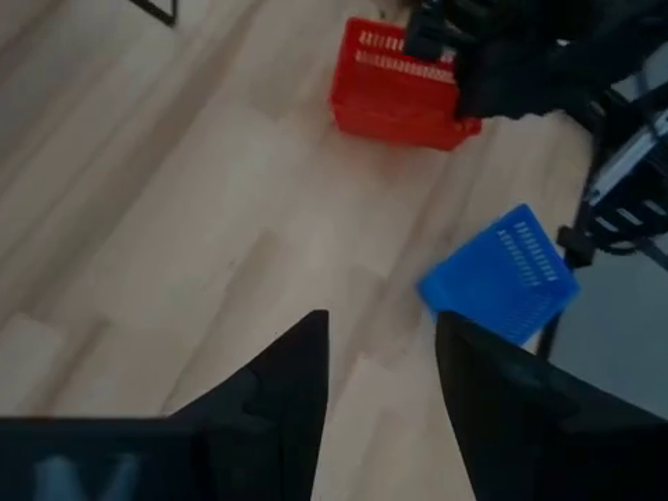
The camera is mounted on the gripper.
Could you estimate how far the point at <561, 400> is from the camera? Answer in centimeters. 6.3 cm
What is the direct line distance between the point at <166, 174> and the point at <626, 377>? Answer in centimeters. 184.5 cm
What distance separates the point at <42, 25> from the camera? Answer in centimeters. 40.9 cm
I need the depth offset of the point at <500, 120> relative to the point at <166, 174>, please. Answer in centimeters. 15.8 cm
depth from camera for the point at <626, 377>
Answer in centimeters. 165.0 cm
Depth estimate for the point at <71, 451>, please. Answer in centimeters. 3.5 cm
